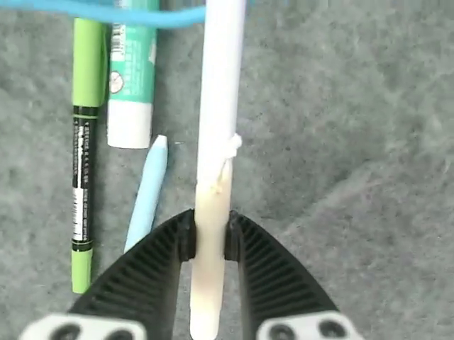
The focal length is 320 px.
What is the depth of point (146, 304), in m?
0.084
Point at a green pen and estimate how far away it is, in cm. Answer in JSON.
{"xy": [90, 57], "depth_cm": 15.6}
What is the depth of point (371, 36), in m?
0.166
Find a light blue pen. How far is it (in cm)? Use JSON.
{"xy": [153, 173], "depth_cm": 17.0}
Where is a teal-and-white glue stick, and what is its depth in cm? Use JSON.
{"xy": [133, 47], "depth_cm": 15.4}
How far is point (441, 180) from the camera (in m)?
0.179
